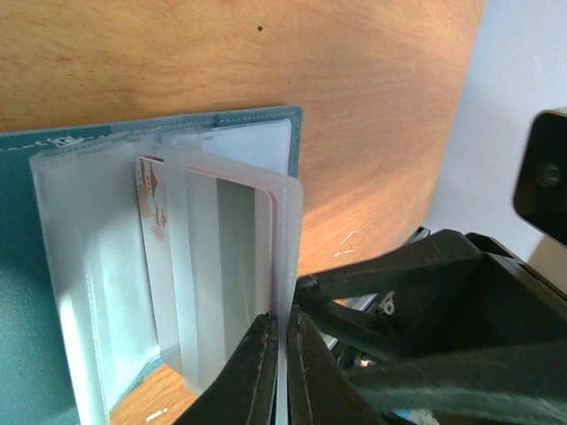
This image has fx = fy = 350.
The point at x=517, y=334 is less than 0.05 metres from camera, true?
no
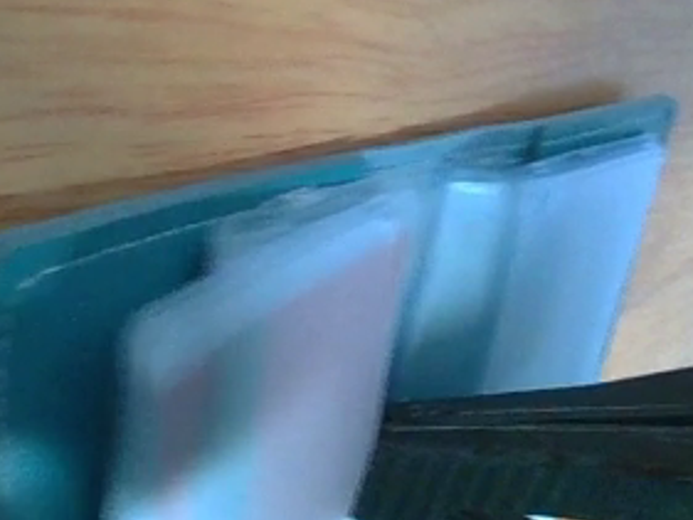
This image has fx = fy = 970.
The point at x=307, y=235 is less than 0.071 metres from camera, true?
no
